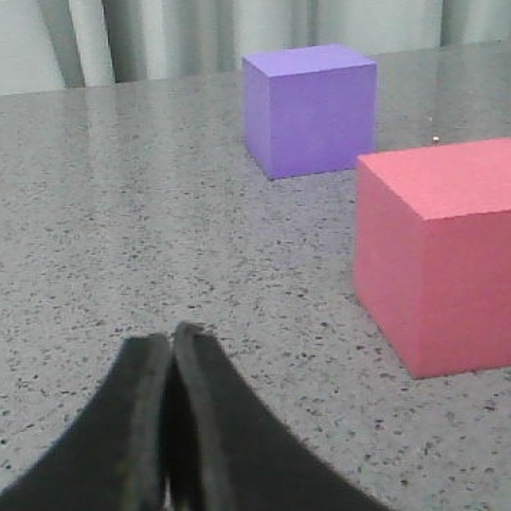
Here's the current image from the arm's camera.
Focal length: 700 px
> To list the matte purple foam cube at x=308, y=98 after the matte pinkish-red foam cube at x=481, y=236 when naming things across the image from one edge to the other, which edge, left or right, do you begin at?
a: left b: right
b
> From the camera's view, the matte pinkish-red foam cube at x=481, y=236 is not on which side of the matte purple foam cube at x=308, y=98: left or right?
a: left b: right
a
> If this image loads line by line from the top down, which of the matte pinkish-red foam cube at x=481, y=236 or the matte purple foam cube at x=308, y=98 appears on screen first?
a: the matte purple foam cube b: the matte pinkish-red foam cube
a
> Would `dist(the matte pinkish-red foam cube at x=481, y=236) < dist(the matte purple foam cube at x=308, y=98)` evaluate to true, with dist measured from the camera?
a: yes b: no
a
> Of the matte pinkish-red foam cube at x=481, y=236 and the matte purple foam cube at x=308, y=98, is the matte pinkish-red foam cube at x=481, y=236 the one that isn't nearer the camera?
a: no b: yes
a
